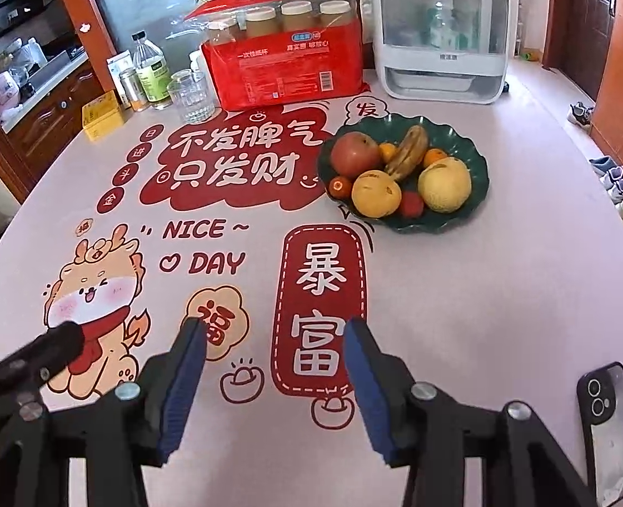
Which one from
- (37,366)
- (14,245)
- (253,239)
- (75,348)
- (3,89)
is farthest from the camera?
(3,89)

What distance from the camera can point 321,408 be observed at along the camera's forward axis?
0.292m

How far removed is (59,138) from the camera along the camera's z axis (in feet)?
4.289

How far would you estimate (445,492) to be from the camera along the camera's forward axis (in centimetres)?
5.0

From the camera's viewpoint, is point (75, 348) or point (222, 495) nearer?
point (75, 348)

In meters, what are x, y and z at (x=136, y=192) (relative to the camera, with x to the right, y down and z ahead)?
(-0.293, -0.101, 0.512)

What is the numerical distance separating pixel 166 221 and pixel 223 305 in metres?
0.177

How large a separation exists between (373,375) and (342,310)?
262 mm

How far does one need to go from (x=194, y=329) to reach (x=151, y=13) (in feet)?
2.773

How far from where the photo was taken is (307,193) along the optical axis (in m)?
0.462

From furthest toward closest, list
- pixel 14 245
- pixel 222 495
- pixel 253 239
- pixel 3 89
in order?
pixel 3 89 → pixel 14 245 → pixel 253 239 → pixel 222 495

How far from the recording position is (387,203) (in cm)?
36.4

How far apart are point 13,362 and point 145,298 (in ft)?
1.016

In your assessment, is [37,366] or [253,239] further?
[253,239]

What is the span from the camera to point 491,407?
26.9 centimetres

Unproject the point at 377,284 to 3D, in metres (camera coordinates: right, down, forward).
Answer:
(0.072, 0.034, 0.365)

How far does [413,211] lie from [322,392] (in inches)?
8.95

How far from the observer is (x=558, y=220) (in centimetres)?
38.3

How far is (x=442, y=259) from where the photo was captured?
37.3 centimetres

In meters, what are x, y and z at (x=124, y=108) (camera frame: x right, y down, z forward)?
(-0.487, -0.382, 0.737)

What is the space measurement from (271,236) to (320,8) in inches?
16.51

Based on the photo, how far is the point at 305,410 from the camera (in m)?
0.293

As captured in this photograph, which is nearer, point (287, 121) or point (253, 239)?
point (253, 239)
